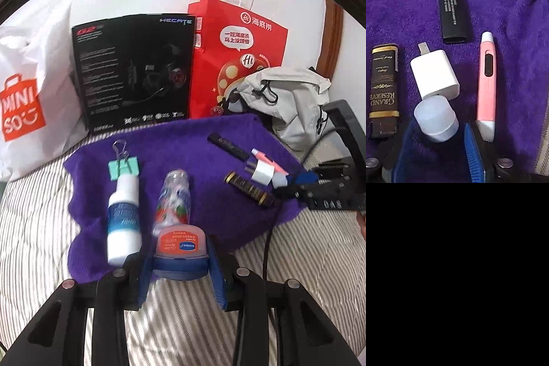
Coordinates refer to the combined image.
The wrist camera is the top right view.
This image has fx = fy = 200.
Operator: I want to know how far the white cap at pixel 436,119 is from the camera.
Robot: 4.5 inches.
Operator: Would you say the white cap at pixel 436,119 is wider than 2 inches? Reply YES or NO.
Robot: NO.
